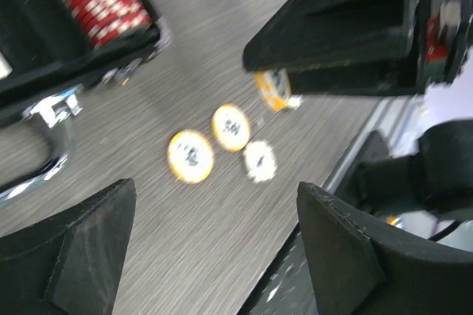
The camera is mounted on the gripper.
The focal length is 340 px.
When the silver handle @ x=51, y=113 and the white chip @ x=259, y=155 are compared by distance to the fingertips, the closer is the silver handle.
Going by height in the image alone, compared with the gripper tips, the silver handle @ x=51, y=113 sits higher.
